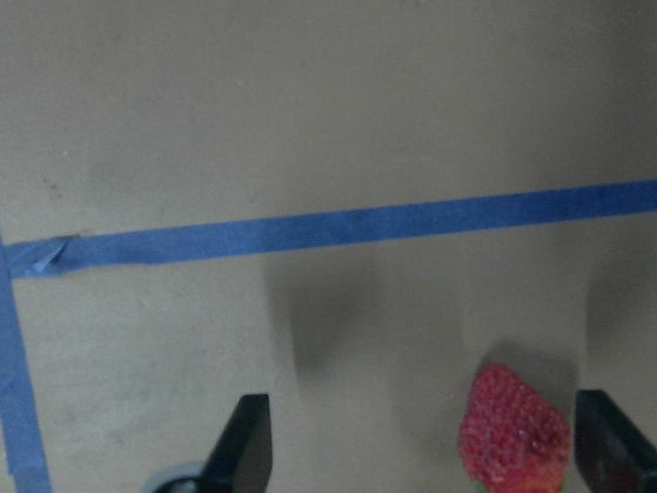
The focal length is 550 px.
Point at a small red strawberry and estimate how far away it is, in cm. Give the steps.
Location: (513, 433)
Edge pixels: (461, 428), (568, 428)
Apparent size = 568 − 461 = 107 px
Actual size ≈ 3.0 cm
Depth = focal length × actual size ÷ apparent size = 550 × 3.0 ÷ 107 = 15.4 cm
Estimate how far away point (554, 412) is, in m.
0.158
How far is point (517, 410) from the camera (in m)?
0.155
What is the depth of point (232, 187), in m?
0.154
